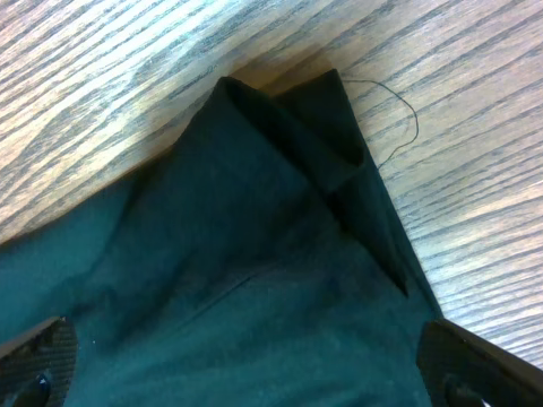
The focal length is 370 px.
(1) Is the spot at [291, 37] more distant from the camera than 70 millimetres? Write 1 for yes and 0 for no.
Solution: 1
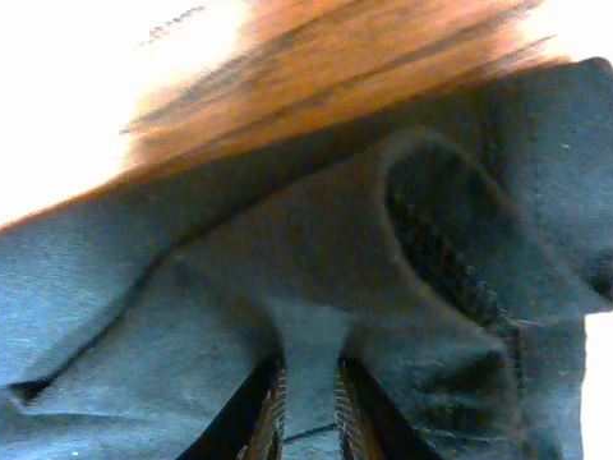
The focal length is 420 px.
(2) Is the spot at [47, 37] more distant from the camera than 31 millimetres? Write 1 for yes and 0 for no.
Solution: 1
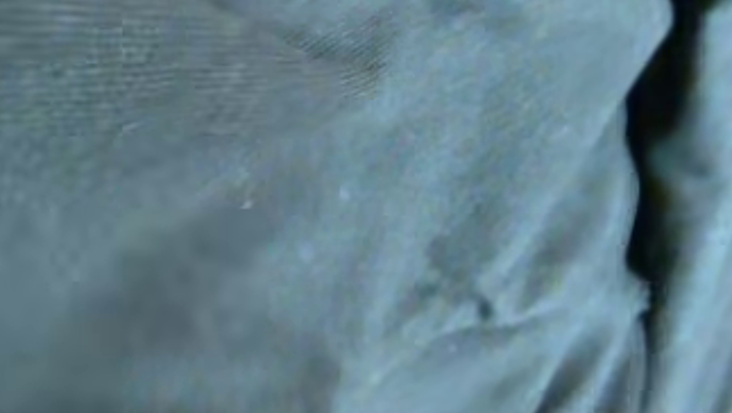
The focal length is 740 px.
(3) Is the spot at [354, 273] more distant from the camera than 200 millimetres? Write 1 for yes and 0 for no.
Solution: 0
